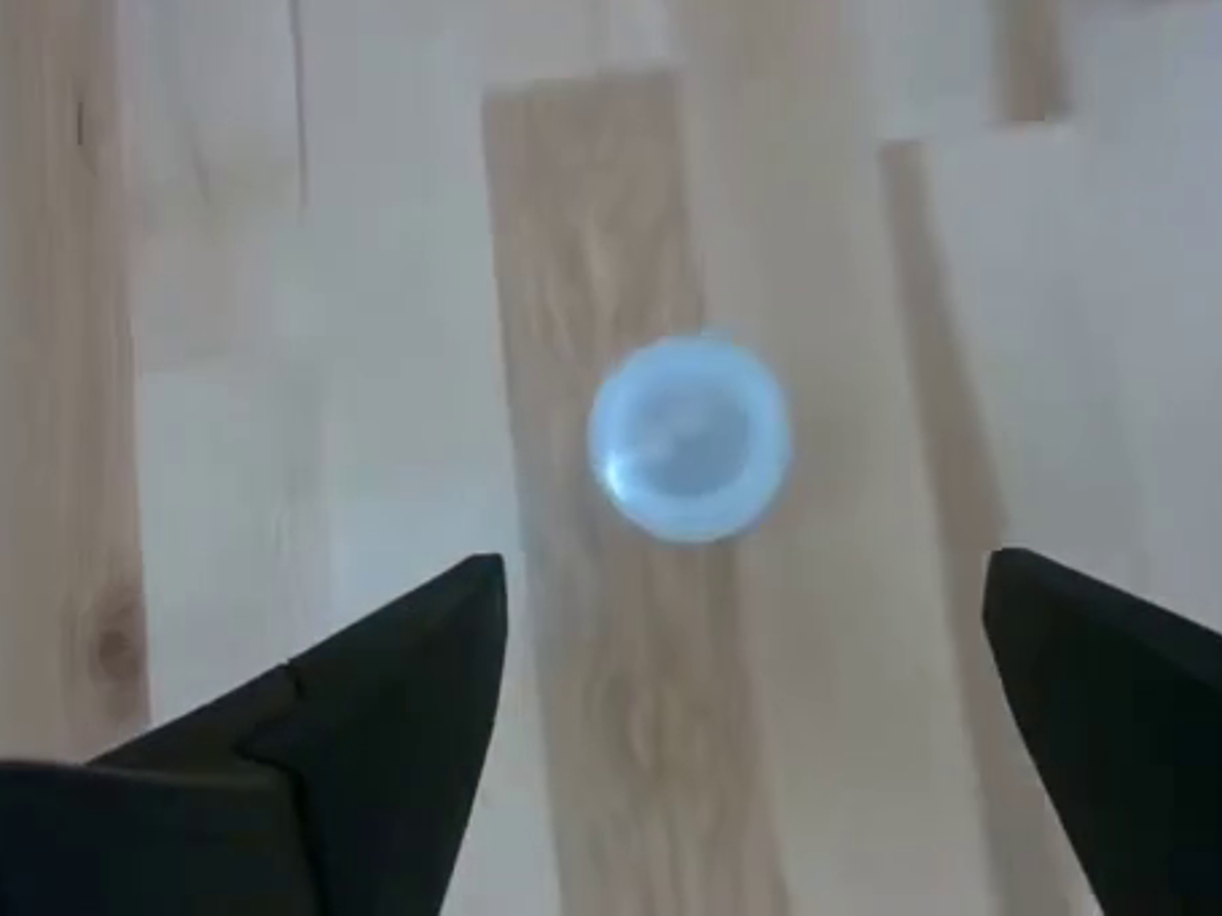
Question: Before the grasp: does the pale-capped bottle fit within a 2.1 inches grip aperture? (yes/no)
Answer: yes

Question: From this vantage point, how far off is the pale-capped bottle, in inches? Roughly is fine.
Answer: approximately 5 inches

